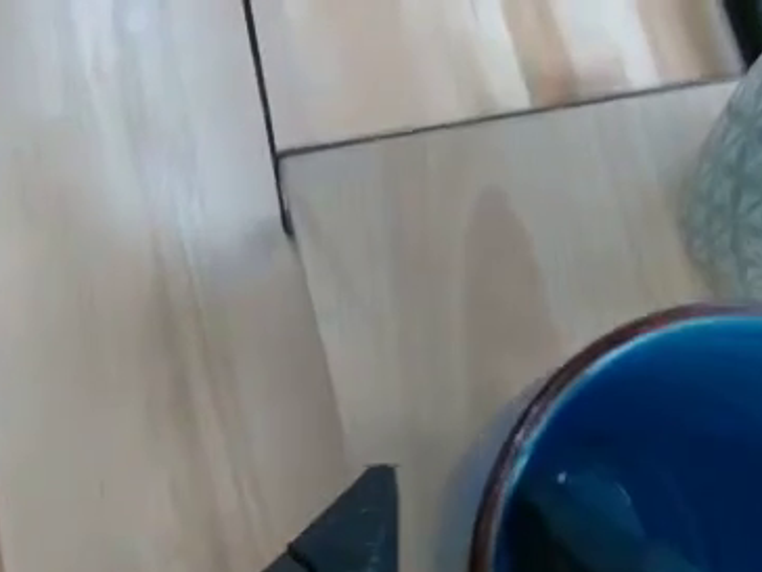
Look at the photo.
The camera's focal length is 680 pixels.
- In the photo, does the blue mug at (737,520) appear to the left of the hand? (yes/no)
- No.
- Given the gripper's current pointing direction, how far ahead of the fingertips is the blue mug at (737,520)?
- Close to 19 mm.
